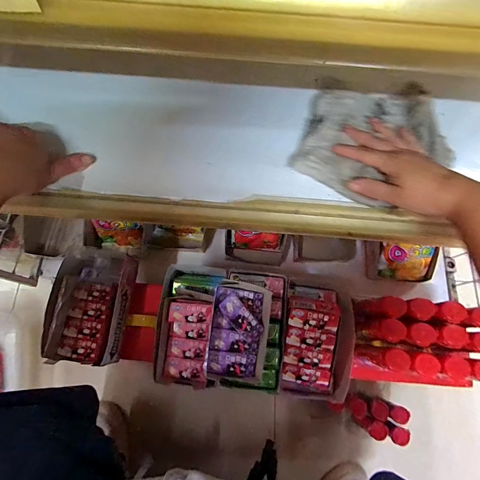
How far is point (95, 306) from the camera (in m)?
0.437
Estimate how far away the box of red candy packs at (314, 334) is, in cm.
44.6
